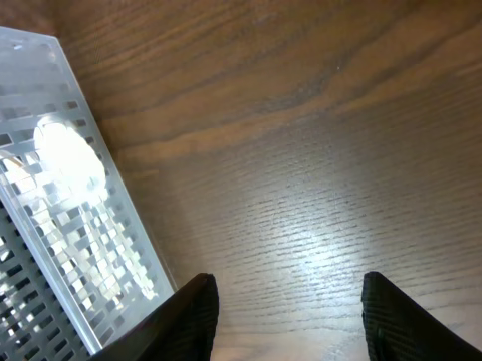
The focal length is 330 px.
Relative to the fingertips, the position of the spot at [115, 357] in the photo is lower.
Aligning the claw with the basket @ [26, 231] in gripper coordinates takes 15.3 cm to the left and 3.6 cm down.
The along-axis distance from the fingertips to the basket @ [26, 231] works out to 8.8 cm.
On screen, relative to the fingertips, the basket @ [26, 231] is higher.
